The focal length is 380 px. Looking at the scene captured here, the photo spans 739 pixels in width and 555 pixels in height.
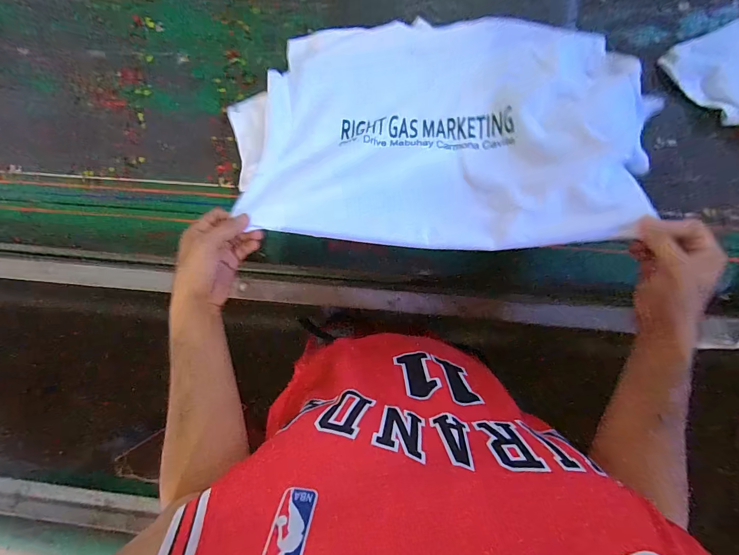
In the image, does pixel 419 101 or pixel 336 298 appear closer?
pixel 419 101

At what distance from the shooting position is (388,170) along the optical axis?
541 mm

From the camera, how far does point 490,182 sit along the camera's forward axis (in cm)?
52.0

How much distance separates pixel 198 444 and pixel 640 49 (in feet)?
2.617

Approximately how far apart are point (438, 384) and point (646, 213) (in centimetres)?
30.3

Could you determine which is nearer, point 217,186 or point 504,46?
point 504,46

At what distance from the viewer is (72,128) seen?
24.98 inches

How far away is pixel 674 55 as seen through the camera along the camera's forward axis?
564 millimetres

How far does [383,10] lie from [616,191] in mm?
433

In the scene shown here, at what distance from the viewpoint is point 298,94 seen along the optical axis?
59.0cm

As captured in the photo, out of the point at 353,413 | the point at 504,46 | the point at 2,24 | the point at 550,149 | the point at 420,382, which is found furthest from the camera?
the point at 2,24

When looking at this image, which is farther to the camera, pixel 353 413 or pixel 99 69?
pixel 99 69

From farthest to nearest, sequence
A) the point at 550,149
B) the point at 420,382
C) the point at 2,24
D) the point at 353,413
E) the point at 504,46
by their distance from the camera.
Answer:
the point at 2,24 → the point at 504,46 → the point at 550,149 → the point at 420,382 → the point at 353,413

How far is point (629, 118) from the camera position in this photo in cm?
50.4

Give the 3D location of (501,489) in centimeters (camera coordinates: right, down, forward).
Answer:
(8.1, 13.1, 23.4)

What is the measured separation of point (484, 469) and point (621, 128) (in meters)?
0.465

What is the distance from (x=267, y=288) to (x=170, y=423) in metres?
0.263

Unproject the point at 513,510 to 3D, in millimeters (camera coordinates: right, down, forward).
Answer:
(83, 135, 219)

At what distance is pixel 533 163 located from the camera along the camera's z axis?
500 mm

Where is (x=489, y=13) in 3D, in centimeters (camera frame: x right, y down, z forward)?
(17.7, -38.9, 57.8)

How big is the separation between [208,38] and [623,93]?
0.627 m

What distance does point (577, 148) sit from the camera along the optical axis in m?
0.481

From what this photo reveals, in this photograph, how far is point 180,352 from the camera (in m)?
0.429
